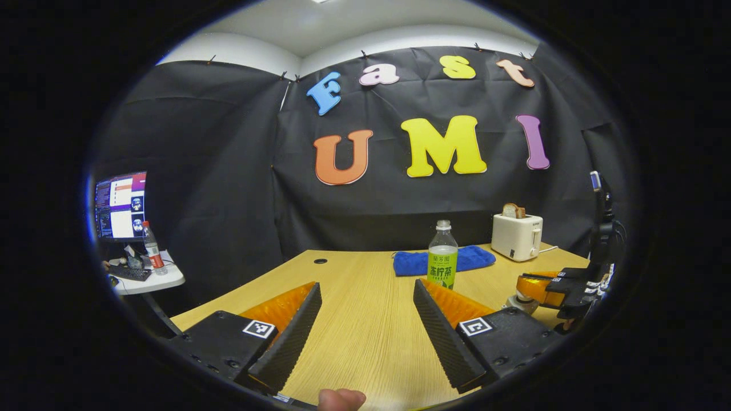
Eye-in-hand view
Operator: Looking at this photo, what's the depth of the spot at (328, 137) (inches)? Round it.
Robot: 31
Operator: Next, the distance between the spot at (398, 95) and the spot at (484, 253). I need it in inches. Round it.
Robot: 33
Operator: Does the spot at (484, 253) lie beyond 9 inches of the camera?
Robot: Yes
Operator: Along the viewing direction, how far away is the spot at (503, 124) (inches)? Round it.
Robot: 21
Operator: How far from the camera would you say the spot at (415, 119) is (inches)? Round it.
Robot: 26
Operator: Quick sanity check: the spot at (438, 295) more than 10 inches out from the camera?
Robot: No
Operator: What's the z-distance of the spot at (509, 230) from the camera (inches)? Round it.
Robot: 18
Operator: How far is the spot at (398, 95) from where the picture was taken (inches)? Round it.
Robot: 27
